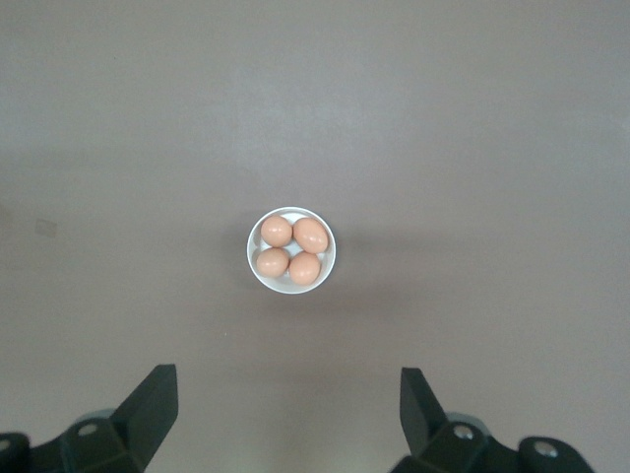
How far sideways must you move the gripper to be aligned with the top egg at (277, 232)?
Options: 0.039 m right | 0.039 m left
0.039 m left
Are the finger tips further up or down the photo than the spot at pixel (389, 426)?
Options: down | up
up
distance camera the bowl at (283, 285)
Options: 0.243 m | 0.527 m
0.527 m
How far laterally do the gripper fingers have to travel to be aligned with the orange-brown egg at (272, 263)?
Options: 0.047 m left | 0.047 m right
0.047 m left
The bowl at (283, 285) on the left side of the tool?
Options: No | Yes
Yes
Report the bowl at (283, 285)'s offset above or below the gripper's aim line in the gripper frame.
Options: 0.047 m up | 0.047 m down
0.047 m down
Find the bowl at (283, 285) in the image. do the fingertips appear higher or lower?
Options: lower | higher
lower
